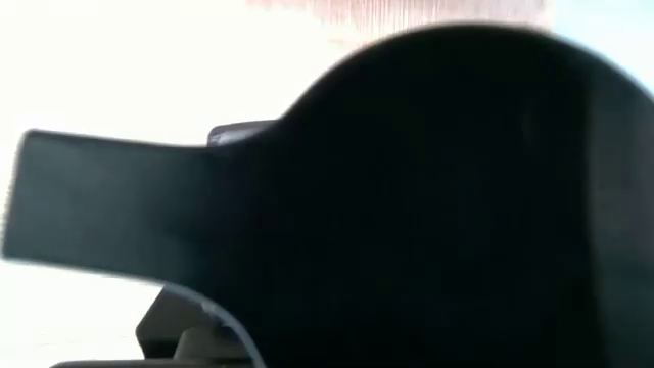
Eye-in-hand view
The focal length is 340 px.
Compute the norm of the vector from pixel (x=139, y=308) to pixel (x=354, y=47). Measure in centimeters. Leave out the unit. 15.6
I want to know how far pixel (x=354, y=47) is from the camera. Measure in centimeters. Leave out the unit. 16.4
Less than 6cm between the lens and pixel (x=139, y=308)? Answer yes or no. No
